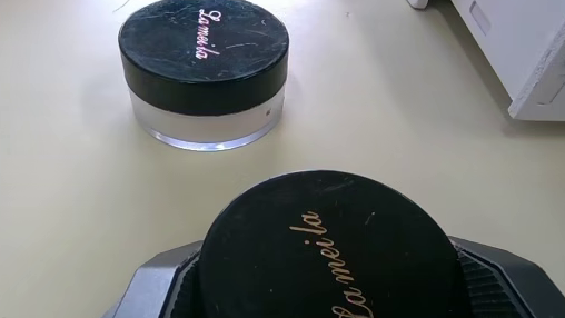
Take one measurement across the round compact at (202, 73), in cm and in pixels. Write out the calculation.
Real size ≈ 4.9 cm
Edges: (125, 73), (286, 73)
Size in pixels = 286 - 125 = 161 px
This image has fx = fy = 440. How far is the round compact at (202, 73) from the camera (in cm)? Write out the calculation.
Depth = focal length × real size / size in pixels = 440 × 4.9 / 161 = 13.4 cm
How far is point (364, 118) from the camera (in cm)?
15.5
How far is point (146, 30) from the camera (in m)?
0.137
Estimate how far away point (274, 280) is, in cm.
7.7
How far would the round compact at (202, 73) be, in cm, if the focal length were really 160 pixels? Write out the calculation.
Depth = focal length × real size / size in pixels = 160 × 4.9 / 161 = 4.9 cm
